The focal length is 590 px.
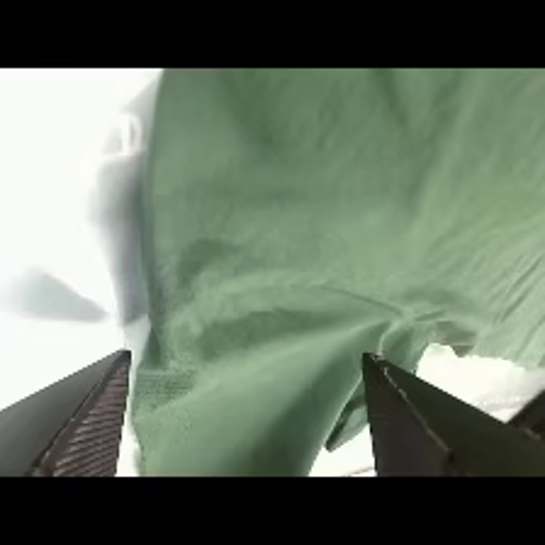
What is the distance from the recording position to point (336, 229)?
8.88 inches

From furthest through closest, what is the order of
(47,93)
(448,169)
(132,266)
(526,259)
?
(526,259)
(448,169)
(132,266)
(47,93)

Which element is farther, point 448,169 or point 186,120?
point 448,169

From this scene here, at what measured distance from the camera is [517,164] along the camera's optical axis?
0.929 ft

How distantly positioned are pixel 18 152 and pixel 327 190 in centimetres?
11.0

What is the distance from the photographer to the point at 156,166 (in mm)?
154

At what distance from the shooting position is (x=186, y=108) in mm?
148

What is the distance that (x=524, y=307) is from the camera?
1.455 ft

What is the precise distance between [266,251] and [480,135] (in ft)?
0.36

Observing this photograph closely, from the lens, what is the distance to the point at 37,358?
0.565ft

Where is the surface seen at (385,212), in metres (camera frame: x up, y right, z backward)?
(0.028, 0.054, -0.239)

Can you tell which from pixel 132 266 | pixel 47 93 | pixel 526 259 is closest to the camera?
pixel 47 93

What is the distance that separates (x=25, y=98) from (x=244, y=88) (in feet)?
0.19

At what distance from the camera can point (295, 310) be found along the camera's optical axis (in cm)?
25.2

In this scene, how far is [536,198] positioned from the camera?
0.33m

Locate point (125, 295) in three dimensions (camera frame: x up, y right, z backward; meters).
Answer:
(-0.004, -0.039, -0.177)

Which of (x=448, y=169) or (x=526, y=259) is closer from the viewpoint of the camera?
(x=448, y=169)

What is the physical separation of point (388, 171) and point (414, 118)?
0.071ft

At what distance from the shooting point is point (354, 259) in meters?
0.25

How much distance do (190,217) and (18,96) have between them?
6.6cm

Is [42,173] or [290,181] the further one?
[290,181]

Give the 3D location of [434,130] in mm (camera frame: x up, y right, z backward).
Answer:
(58, 68, -221)

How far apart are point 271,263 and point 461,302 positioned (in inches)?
7.56
